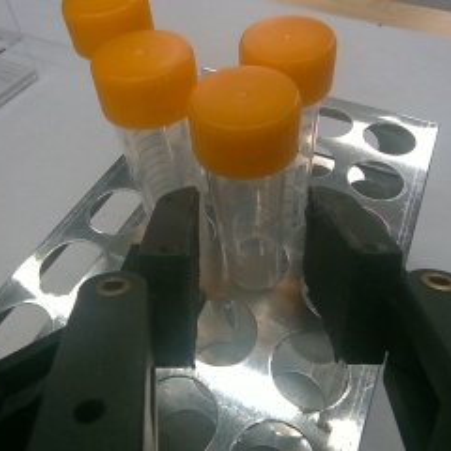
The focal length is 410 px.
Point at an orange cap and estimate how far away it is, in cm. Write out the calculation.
Pixel: (288, 42)
Edges: (254, 24), (331, 74)
Size in the image = √((331 - 254)² + (74 - 24)²) = 92 px
Real size ≈ 2.0 cm
Depth = focal length · real size / size in the image = 410 · 2.0 / 92 = 8.9 cm
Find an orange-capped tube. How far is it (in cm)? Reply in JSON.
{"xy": [245, 108], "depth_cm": 7.0}
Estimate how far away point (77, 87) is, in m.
0.300
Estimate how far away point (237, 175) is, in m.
0.075
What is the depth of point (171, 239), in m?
0.078
